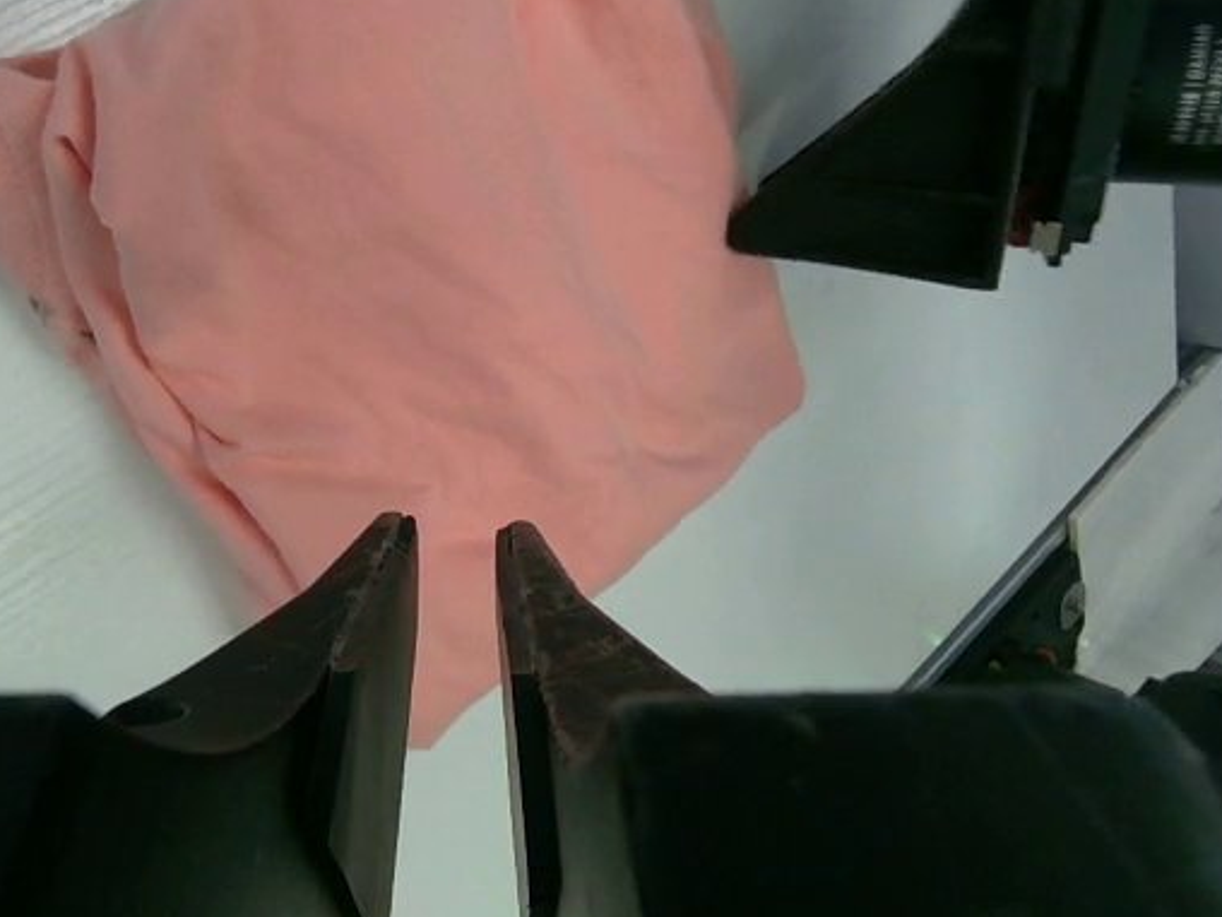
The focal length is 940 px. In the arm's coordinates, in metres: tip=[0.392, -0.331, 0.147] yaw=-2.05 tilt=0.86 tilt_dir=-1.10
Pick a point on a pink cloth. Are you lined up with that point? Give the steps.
Pink cloth: pixel (369, 210)
Where the gripper would land if lowered vertically: (245, 410)
Gap right in the picture ≈ 0.034 m
Gap up in the picture ≈ 0.048 m
Picture right, in the arm's axes = (cos(yaw), sin(yaw)) = (cos(-2.05), sin(-2.05)) = (-0.461, -0.887)
Picture up, in the arm's axes = (-sin(yaw), cos(yaw)) = (0.887, -0.461)
Move = gap right * picture right + gap up * picture up = 0.034 * (-0.461, -0.887) + 0.048 * (0.887, -0.461) = (0.027, -0.052) m
New position = tip + move = (0.392, -0.331) + (0.027, -0.052) = (0.419, -0.383) m
Distance to move = sqrt(0.027^2 + (-0.052)^2) = 0.059 m
Lined up (within 0.02 m)? 0.059 >= 0.02, so no
